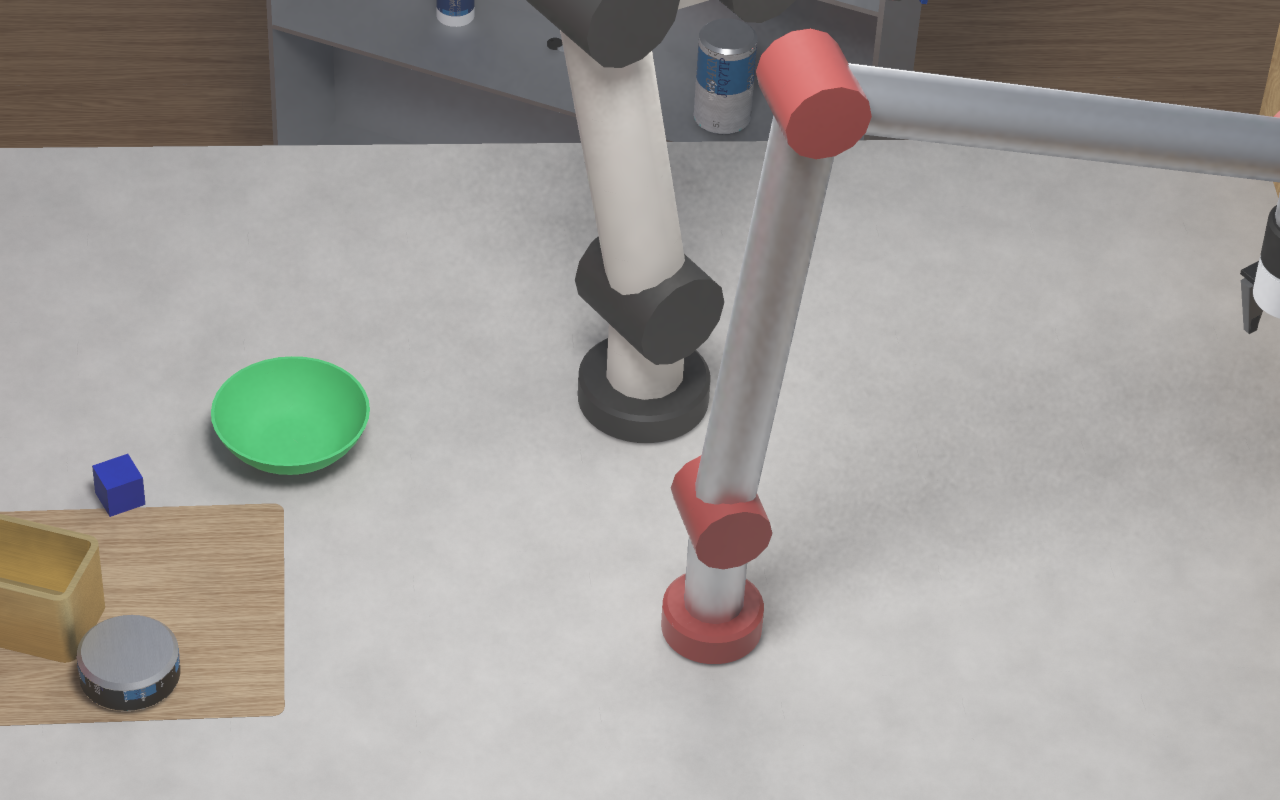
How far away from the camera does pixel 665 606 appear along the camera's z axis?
274.0 cm

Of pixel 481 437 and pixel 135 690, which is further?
pixel 481 437

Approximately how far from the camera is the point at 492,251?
311.6cm

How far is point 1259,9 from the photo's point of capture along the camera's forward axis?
4.73 meters

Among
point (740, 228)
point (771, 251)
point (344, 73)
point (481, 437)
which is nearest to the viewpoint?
point (771, 251)

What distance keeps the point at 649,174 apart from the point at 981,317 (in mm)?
493

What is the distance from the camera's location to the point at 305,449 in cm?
290.1

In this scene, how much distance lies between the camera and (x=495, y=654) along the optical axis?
273.6cm

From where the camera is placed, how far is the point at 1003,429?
2.96 m

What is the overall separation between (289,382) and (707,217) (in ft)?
1.58

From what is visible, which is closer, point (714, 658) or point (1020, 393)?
point (714, 658)

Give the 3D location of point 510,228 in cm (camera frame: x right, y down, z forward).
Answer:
(-12.8, -16.9, 314.3)

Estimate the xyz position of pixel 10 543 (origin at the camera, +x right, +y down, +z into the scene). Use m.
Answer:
(-0.541, 0.123, 2.738)

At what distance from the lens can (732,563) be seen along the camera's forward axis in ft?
8.73

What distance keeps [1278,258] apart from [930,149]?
68.9 centimetres

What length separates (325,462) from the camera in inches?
111.97

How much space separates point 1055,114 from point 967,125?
0.08 metres

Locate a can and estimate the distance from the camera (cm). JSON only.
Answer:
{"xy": [128, 663], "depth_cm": 266.4}
